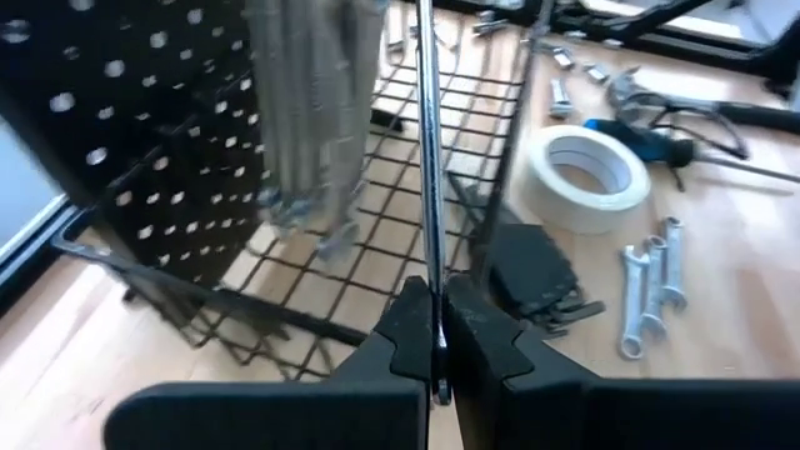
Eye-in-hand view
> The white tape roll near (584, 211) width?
Something like 10.6 cm.
